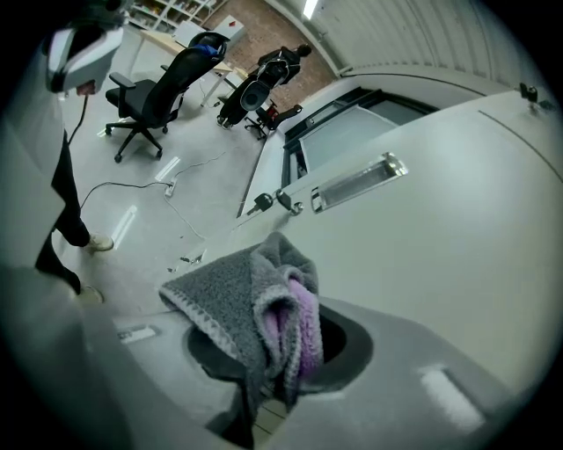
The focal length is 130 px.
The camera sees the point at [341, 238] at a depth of 11.4 cm.
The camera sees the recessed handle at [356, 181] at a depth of 13.3 cm.
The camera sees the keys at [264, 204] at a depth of 18.5 cm.
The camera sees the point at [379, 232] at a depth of 9.2 cm.
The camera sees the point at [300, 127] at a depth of 275.8 cm.
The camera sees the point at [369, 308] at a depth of 7.0 cm.
